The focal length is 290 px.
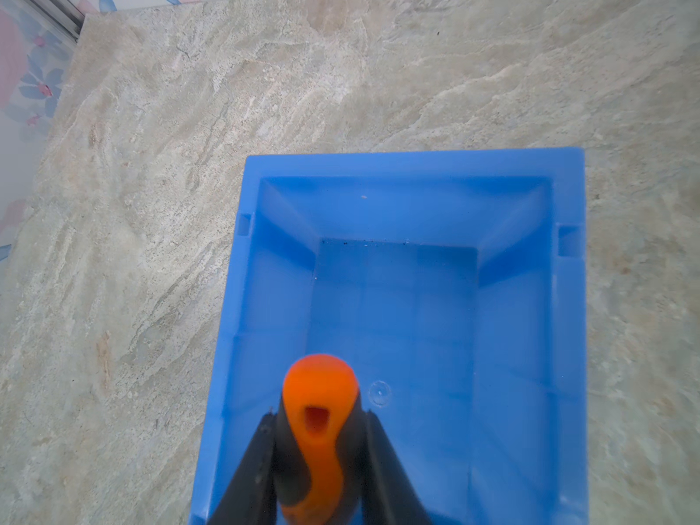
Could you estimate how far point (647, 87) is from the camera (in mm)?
234

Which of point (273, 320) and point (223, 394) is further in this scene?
point (273, 320)

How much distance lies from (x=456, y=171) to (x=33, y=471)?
465 millimetres

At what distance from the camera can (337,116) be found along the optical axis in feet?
0.92

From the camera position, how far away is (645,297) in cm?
21.3

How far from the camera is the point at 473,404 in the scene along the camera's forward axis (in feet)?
0.71

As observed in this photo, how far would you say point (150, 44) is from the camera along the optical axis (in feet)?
1.14

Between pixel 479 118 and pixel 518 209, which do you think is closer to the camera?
pixel 518 209

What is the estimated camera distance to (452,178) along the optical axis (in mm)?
141

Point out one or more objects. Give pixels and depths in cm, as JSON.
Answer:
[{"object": "bin", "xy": [416, 163], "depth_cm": 14.3}, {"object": "screwdriver", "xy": [320, 384], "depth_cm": 7.8}]

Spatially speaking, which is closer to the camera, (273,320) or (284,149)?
(273,320)

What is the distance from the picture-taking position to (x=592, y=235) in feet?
0.73

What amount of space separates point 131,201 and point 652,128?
1.526 ft

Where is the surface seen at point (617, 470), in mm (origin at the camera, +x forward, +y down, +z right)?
(200, 120, 164)

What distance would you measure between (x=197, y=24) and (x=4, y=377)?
1.475ft

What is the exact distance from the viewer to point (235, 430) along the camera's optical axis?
14.6 cm

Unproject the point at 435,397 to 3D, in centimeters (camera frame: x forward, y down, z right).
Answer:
(22.4, 9.3, 6.1)

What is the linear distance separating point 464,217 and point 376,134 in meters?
0.13
